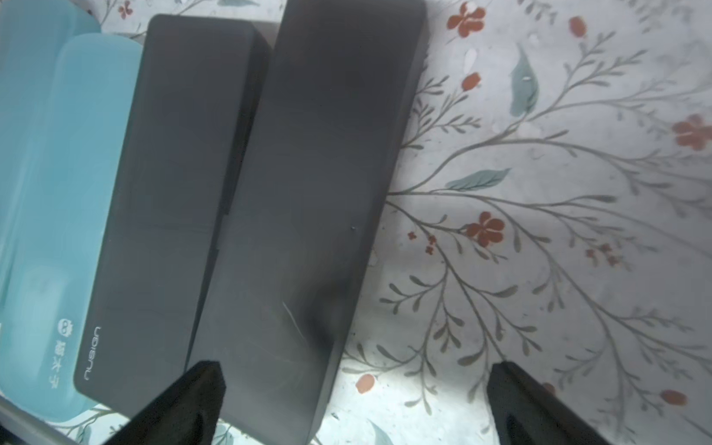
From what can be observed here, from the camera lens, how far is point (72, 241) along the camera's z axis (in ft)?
0.581

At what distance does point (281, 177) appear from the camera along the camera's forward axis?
0.137 meters

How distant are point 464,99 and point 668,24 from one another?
0.087 m

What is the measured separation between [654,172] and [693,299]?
0.165 feet

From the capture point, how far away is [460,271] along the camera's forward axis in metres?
0.140

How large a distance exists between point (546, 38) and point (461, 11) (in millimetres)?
42

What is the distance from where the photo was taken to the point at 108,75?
0.176 meters

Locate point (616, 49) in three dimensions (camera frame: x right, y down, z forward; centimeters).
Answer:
(11.6, -7.2, 12.8)

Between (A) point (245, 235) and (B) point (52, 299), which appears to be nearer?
(A) point (245, 235)

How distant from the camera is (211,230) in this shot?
14.4 centimetres

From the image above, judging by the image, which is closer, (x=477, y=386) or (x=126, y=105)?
(x=477, y=386)

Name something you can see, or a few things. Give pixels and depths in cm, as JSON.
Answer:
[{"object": "outer black pencil case", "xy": [316, 193], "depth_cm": 13.3}]

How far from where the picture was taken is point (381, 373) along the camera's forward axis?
0.147 metres

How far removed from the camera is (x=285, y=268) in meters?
0.134

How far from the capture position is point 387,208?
0.150 meters

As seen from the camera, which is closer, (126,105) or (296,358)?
(296,358)

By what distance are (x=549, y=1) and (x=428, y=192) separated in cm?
10.0

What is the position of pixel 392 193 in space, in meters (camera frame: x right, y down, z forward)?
(0.019, -0.014, 0.149)
